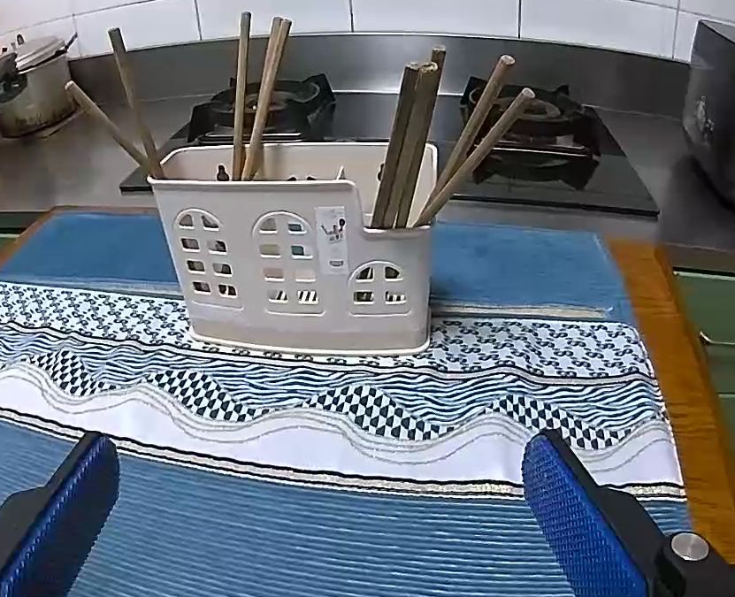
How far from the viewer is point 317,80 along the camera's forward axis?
90.5 cm

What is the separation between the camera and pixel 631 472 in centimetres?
30.9

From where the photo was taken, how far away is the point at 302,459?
0.336 m

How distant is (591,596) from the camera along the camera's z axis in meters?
0.075

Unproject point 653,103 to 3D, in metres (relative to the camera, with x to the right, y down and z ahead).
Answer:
(0.587, -0.388, 0.946)

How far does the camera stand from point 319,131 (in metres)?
0.856

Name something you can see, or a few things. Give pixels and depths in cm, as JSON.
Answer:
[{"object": "white plastic utensil holder", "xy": [302, 263], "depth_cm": 36.6}, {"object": "blue patterned table mat", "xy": [319, 572], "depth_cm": 27.4}]

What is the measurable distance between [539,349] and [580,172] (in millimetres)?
421

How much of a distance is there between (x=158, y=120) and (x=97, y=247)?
507 millimetres

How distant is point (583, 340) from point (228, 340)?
28.4 centimetres

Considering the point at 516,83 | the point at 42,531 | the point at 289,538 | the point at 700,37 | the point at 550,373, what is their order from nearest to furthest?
the point at 42,531, the point at 289,538, the point at 550,373, the point at 700,37, the point at 516,83

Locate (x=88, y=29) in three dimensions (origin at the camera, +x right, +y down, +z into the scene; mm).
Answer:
(-634, -628, 1032)

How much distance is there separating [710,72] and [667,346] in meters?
0.485

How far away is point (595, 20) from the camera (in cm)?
89.5

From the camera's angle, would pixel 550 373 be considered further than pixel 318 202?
Yes

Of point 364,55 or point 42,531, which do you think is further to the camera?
point 364,55

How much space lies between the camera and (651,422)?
335 millimetres

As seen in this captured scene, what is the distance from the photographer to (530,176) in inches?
28.16
